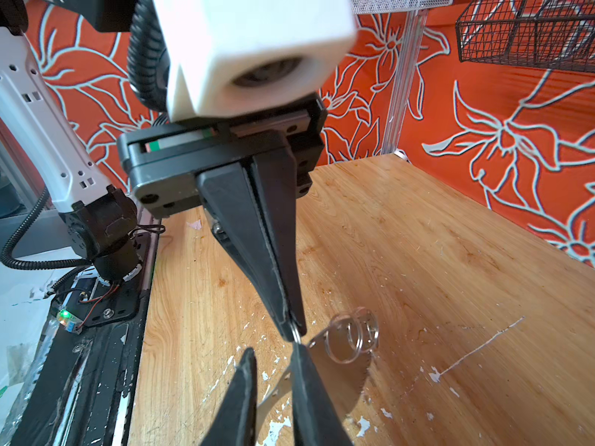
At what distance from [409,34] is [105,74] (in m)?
0.78

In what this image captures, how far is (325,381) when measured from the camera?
0.10m

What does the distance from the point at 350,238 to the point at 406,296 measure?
0.14 m

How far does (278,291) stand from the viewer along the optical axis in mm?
110

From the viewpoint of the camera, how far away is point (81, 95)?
20.18 inches

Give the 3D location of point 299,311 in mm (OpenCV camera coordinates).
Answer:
(0, 37, 113)

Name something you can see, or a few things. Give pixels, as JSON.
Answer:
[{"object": "wire keyring", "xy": [350, 336]}]

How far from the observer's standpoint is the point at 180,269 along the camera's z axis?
43.4 cm

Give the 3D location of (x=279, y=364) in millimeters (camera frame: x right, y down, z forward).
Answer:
(-25, 166, 318)

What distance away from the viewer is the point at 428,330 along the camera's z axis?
1.195 feet

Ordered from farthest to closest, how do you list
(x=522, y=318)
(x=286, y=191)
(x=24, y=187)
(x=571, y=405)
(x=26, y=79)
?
(x=24, y=187)
(x=522, y=318)
(x=571, y=405)
(x=26, y=79)
(x=286, y=191)

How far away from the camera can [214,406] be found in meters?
0.28

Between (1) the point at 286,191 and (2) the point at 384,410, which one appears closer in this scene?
(1) the point at 286,191

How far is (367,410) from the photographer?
28.7cm

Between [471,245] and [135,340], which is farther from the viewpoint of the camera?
[471,245]

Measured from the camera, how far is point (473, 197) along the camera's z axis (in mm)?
662

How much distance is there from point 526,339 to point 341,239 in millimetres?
283

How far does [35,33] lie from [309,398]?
2.473 feet
